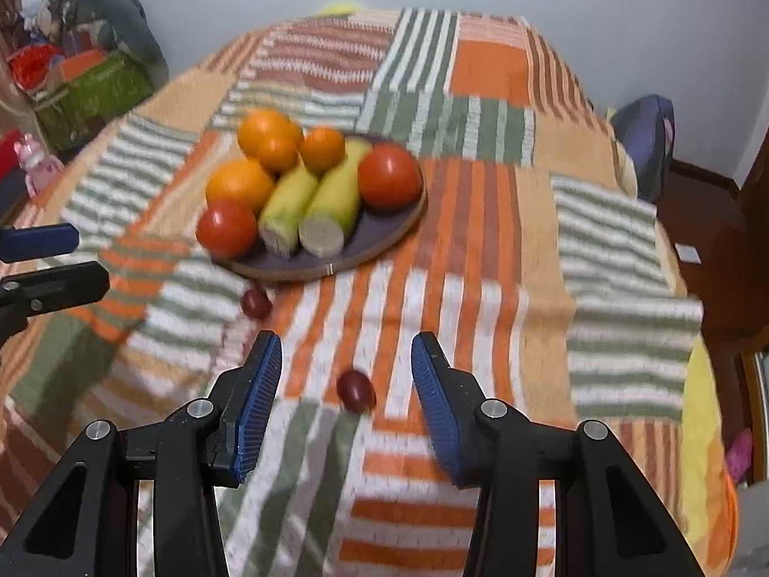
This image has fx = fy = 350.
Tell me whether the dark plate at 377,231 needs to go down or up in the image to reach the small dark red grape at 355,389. Down.
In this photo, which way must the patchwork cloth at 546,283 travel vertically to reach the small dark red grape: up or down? Down.
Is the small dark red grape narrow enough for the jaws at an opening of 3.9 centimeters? Yep.
